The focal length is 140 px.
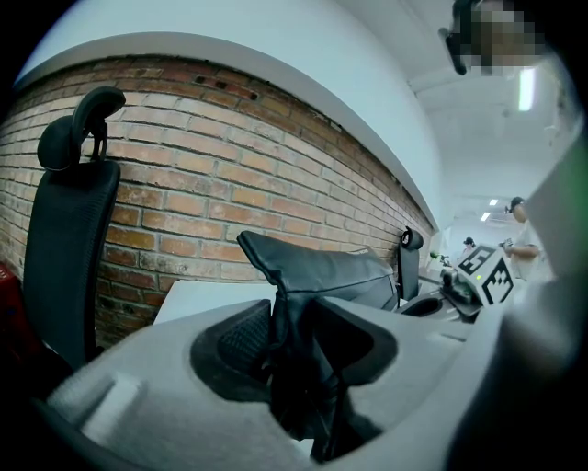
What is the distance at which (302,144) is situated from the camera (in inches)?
18.07

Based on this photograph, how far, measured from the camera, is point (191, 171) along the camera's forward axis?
30.9 centimetres

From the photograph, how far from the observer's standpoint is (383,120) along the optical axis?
0.473 m

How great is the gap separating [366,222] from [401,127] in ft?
2.020

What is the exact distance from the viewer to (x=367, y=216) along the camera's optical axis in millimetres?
704

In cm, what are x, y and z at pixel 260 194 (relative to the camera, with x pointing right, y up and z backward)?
(-10.4, 12.4, -41.6)

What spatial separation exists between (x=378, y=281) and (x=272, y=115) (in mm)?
555

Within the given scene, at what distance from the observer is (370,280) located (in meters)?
0.156

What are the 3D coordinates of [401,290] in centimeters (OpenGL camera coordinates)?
(75.3, -39.0, -78.7)

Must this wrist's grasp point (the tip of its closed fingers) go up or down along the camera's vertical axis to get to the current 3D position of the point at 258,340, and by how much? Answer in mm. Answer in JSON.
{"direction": "down", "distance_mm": 21}

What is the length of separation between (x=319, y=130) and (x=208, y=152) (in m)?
0.427

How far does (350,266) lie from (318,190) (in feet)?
1.398

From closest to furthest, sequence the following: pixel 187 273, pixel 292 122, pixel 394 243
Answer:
pixel 187 273
pixel 292 122
pixel 394 243

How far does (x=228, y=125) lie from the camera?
330mm

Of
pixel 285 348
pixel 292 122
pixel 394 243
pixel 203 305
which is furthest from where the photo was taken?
pixel 394 243

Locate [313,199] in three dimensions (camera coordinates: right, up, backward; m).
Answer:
(0.075, 0.134, -0.515)

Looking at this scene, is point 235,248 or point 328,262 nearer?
point 328,262

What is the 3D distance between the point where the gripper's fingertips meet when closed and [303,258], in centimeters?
3.3

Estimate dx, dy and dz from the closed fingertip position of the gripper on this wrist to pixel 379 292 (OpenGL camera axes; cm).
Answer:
(10.6, -2.3, -4.9)

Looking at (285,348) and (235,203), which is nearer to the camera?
(285,348)

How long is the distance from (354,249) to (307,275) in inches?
25.55

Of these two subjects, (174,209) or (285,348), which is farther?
(174,209)

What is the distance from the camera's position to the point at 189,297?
0.279 meters

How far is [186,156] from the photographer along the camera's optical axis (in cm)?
29.4

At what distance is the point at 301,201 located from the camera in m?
0.490

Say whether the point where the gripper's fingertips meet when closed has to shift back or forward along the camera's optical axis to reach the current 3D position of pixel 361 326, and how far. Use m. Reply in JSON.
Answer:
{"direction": "back", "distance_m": 0.051}

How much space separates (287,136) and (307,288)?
50.3 cm
